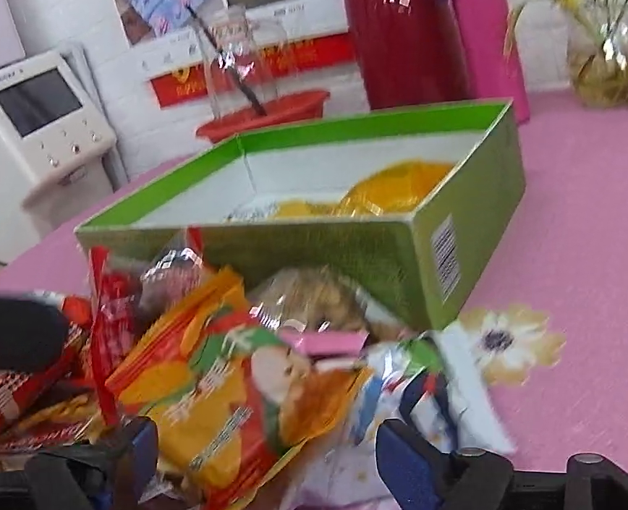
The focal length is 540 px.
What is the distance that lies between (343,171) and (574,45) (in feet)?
1.14

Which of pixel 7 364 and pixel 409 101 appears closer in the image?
pixel 7 364

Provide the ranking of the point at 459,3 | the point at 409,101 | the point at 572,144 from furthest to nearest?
1. the point at 409,101
2. the point at 459,3
3. the point at 572,144

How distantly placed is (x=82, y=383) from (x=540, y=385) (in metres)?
0.24

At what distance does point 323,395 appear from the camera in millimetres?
166

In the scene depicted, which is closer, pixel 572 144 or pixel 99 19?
pixel 572 144

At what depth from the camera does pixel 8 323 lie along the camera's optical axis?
0.11 meters

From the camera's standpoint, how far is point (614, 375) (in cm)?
20.3

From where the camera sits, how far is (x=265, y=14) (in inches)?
29.18

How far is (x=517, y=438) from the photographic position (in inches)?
7.53

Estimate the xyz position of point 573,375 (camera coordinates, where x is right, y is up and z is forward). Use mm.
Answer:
(114, -50, 212)

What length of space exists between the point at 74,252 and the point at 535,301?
1.692 ft

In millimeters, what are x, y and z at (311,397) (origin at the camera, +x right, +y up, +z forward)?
(-1, -45, 166)

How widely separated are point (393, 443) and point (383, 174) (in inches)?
10.44

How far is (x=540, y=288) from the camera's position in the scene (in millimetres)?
278

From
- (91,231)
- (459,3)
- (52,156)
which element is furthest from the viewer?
(52,156)

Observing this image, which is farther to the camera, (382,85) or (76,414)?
(382,85)

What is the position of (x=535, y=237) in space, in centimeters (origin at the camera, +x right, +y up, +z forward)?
(14.4, 1.3, 33.1)

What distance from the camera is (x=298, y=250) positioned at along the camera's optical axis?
26.9 cm

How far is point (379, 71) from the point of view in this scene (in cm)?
64.0

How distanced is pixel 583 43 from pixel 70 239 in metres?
0.68

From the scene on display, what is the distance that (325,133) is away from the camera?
47.8cm

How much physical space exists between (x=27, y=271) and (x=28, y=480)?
1.916 feet
